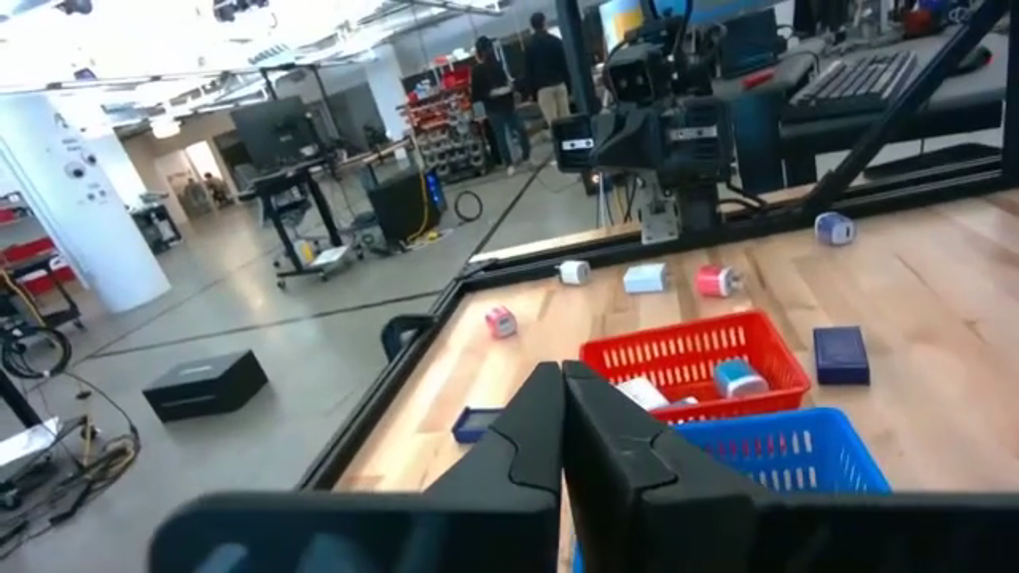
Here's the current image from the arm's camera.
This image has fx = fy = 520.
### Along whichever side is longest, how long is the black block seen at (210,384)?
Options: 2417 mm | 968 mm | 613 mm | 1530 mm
613 mm

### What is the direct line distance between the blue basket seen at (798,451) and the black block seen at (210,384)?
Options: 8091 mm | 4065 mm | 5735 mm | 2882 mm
2882 mm

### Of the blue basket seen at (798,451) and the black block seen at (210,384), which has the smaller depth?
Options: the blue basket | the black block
the blue basket

